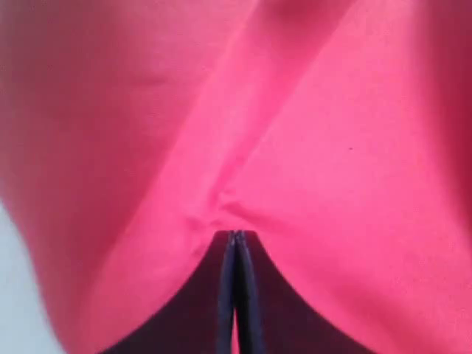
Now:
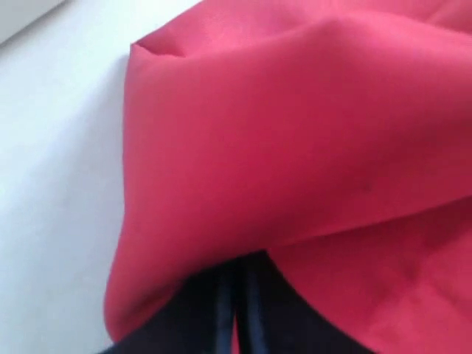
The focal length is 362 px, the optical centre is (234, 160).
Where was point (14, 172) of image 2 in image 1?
out of view
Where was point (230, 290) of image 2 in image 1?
on the gripper
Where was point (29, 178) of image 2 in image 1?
out of view
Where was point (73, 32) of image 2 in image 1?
out of view
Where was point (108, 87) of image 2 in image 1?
out of view
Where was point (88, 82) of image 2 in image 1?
out of view
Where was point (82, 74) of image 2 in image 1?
out of view
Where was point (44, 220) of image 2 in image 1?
out of view
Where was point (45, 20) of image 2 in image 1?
out of view
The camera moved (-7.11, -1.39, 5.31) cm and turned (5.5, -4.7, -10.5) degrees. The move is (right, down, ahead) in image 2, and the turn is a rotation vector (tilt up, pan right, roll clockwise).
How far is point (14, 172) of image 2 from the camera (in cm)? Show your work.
In image 1: out of view, so can't triangulate
Depth by eye ≈ 14.2 cm
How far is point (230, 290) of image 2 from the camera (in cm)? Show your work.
In image 1: it moves with the camera, so can't triangulate
Depth by eye ≈ 8.6 cm
